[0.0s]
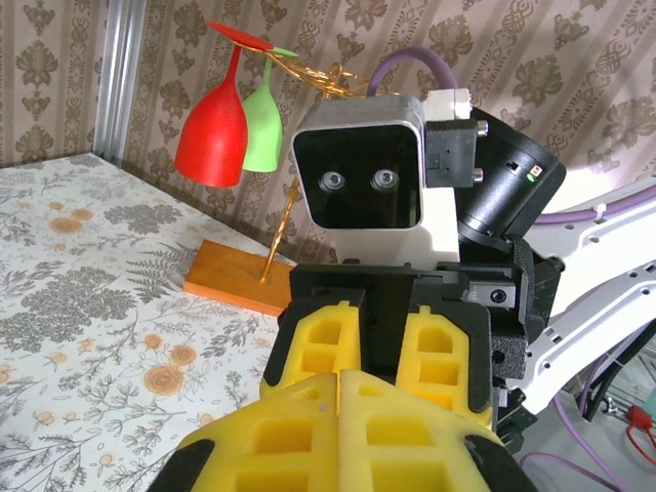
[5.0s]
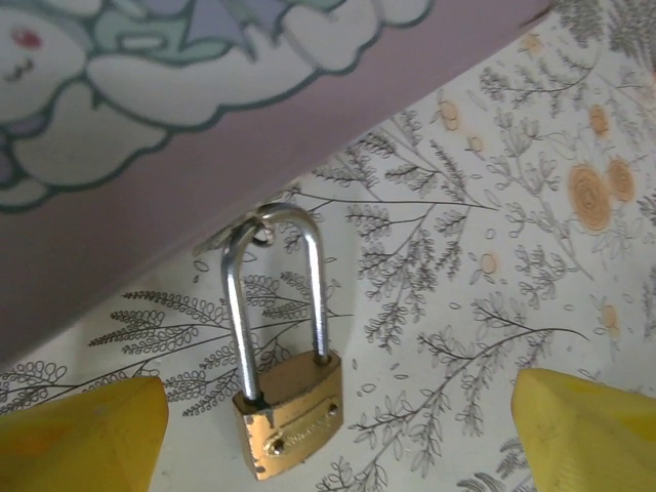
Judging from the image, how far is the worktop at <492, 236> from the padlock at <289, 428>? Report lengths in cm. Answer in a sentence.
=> A straight line from the worktop at <492, 236> to the padlock at <289, 428> would be 12cm long.
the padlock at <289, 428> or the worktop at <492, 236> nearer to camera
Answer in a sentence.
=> Of the padlock at <289, 428> and the worktop at <492, 236>, the lower depth value goes to the padlock.
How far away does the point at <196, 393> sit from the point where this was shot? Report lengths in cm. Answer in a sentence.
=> Along the camera's viewing axis, the point at <196, 393> is 11cm out.
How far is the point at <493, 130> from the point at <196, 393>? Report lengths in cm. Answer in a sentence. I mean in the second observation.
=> The distance separating the point at <493, 130> and the point at <196, 393> is roughly 17cm.
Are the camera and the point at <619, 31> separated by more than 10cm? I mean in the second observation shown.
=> yes
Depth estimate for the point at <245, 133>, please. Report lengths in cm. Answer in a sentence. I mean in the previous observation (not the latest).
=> The depth of the point at <245, 133> is 48cm.
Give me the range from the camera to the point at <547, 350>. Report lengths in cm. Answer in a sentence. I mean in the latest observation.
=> The point at <547, 350> sits 18cm from the camera.
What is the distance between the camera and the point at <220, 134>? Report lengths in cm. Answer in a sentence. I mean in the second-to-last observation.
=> As far as I can tell, the point at <220, 134> is 46cm from the camera.
